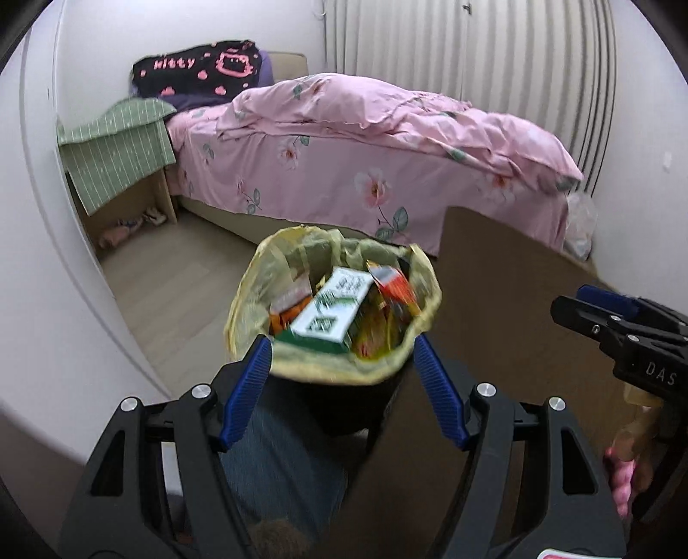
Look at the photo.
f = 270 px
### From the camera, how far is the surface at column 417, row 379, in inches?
7.7 inches, roughly.

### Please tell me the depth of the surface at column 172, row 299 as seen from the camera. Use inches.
The surface at column 172, row 299 sits about 38.0 inches away.

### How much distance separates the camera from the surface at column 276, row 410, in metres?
Estimated at 0.219 metres.

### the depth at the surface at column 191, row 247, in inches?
It's about 48.4 inches away.

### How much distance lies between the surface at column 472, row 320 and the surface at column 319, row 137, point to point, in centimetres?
I get 63.4 centimetres.

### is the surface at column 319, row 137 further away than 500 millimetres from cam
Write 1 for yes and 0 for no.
1

